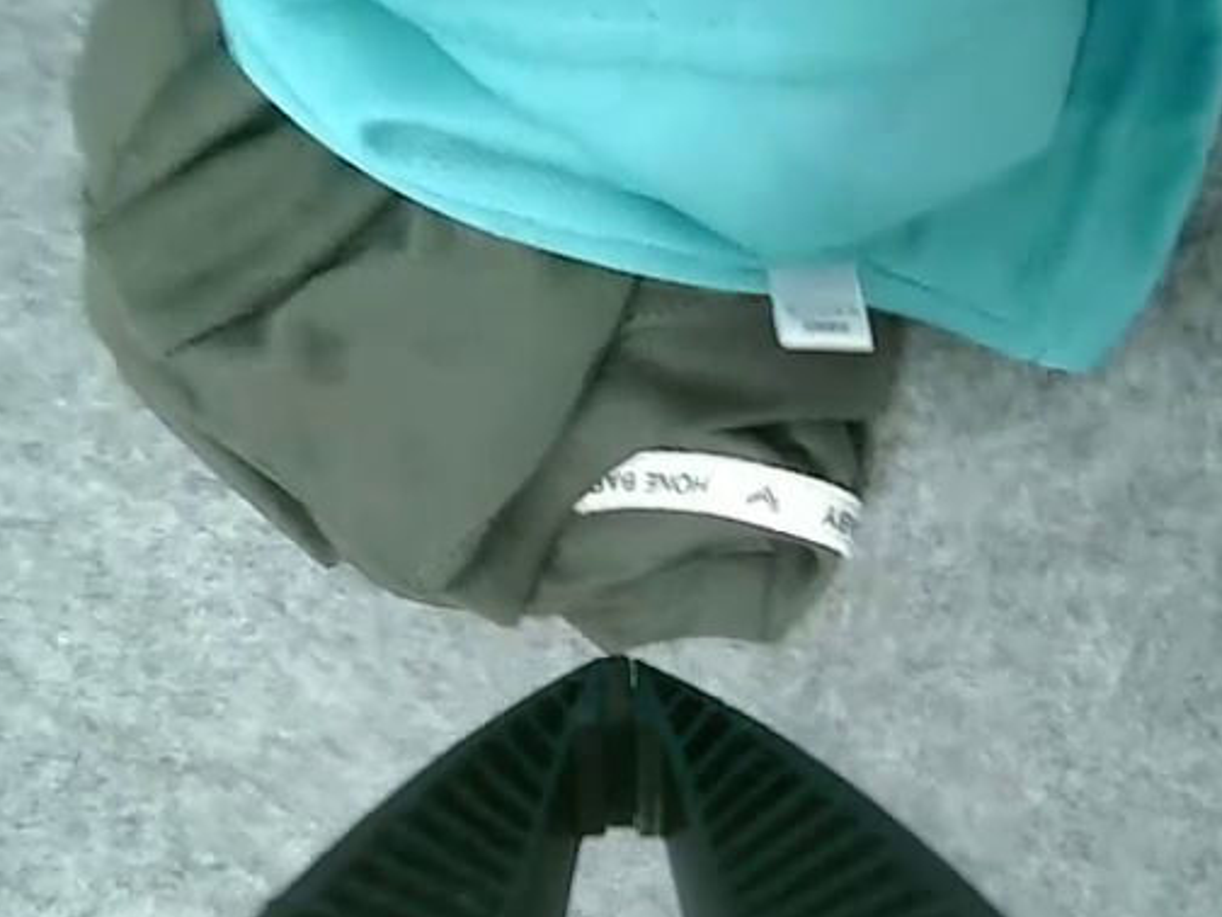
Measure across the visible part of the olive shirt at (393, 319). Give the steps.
True size ≈ 13.7 cm
Edge pixels: (81, 142), (833, 570)
Size in pixels = √((833 - 81)² + (570 - 142)²) = 865 px
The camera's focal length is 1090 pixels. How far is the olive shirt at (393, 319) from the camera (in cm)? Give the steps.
Depth = focal length · true size / size in pixels = 1090 · 13.7 / 865 = 17.3 cm
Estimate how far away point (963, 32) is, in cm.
13.5
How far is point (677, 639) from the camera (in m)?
0.207
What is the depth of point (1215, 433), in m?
0.193
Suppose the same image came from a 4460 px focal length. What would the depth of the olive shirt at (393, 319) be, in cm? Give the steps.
Depth = focal length · true size / size in pixels = 4460 · 13.7 / 865 = 70.6 cm
